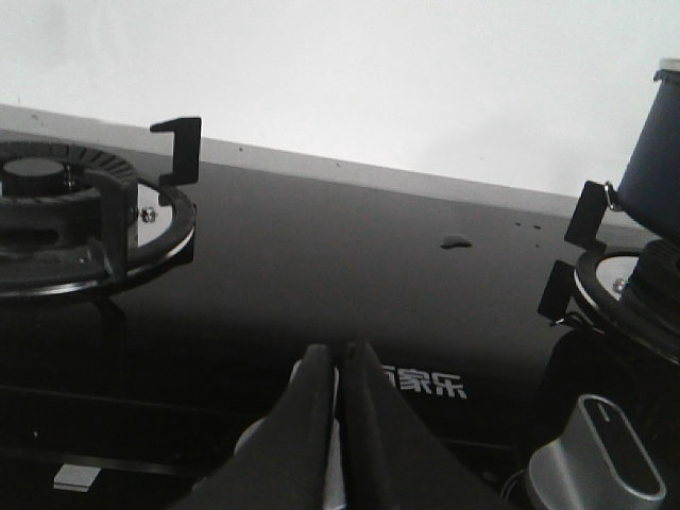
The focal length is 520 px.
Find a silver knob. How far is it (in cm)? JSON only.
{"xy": [600, 458], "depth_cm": 16.9}
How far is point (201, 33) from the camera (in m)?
0.516
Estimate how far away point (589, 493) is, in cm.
17.3
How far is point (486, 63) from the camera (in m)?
0.533
